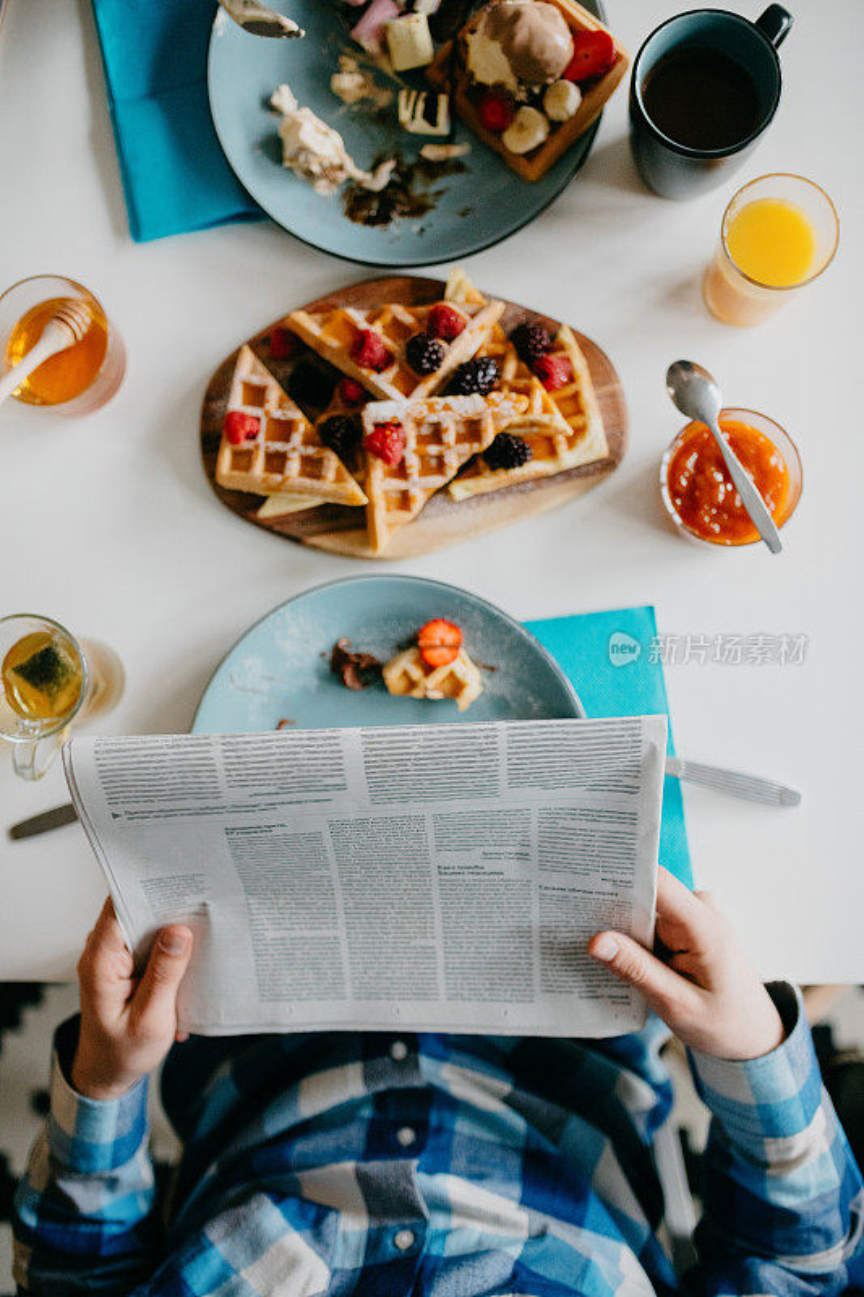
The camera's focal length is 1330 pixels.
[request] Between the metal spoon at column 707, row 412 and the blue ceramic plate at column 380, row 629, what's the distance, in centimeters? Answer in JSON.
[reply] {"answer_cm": 24.3}
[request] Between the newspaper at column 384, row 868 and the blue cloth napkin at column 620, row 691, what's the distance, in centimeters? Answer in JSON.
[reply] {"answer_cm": 18.9}
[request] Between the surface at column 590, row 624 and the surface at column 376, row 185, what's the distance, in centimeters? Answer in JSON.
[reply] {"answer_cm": 31.5}
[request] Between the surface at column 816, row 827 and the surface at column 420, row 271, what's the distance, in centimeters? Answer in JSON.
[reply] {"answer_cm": 44.0}
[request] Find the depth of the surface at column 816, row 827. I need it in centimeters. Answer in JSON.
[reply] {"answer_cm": 83.4}
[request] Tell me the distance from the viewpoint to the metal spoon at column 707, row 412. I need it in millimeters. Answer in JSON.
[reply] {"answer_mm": 815}
